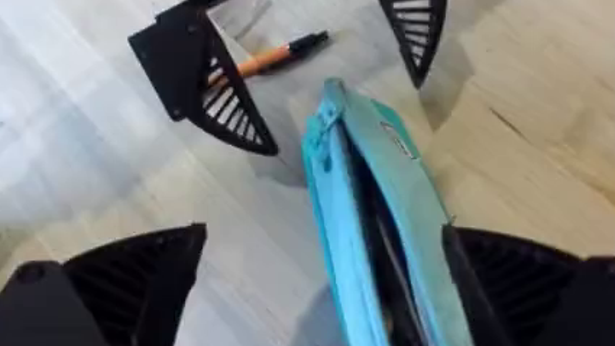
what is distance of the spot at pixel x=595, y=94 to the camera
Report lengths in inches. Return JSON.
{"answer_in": 14.7}
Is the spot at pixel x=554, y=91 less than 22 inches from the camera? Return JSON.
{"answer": true}
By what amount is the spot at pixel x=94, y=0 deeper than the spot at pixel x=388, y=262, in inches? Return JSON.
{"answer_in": 6.6}
